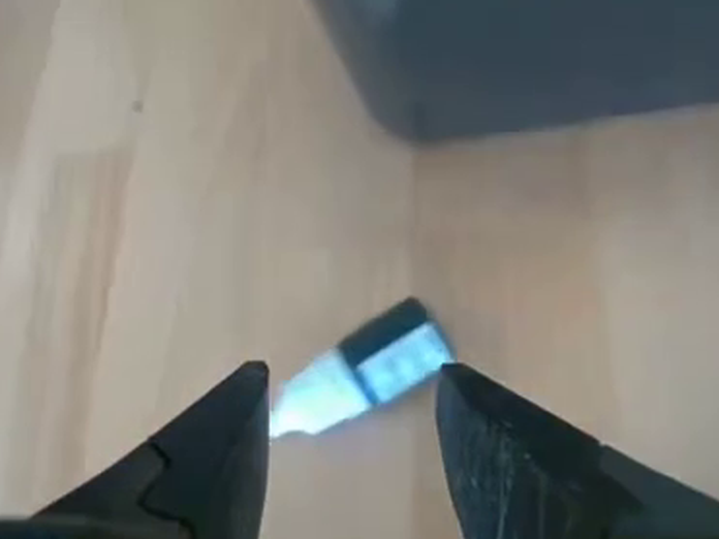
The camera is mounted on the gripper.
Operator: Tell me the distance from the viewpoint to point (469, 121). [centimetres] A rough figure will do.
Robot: around 17cm
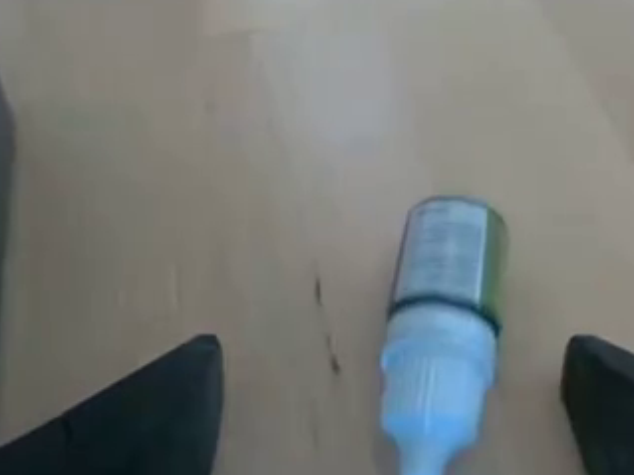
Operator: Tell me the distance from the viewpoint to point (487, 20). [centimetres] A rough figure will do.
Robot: around 18cm
